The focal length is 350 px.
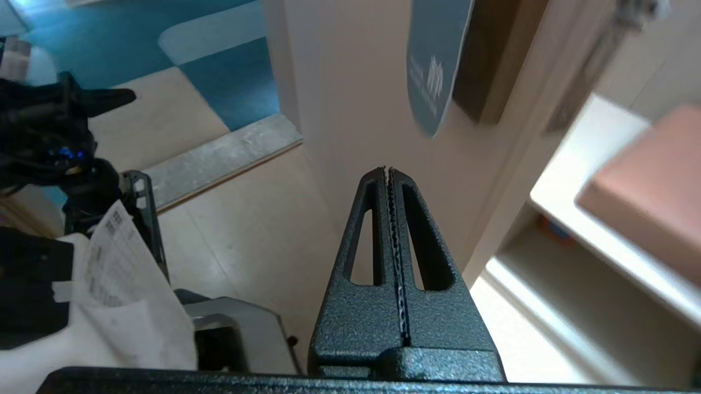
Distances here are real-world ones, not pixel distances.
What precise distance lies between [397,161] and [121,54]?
2.194 m

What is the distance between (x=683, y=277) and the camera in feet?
2.166

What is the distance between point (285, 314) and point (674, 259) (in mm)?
948

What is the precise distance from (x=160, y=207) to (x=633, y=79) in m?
1.583

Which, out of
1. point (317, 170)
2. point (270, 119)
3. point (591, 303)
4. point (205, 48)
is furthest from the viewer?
point (205, 48)

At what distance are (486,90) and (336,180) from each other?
30.09 inches

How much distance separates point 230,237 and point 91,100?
78.5 centimetres

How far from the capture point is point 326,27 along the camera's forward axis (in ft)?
2.448

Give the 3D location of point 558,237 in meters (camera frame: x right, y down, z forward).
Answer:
(0.666, 0.120, 1.125)

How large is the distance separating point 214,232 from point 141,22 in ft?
6.151

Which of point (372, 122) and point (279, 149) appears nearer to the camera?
point (372, 122)

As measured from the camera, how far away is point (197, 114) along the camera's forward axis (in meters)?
1.677

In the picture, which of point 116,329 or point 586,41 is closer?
point 586,41

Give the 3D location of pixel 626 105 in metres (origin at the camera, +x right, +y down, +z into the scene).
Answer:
(0.789, -0.273, 0.997)

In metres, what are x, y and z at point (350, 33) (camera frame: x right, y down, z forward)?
(-0.002, -0.295, 0.616)

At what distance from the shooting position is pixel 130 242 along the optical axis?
0.445 m

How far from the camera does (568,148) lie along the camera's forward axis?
0.867 metres

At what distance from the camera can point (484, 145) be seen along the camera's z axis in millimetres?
337

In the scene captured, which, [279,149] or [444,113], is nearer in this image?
[444,113]

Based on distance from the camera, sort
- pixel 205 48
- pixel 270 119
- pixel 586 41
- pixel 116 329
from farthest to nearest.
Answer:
pixel 205 48, pixel 270 119, pixel 116 329, pixel 586 41

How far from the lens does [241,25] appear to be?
2244 mm

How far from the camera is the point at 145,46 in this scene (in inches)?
82.57

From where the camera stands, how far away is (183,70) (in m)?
1.922
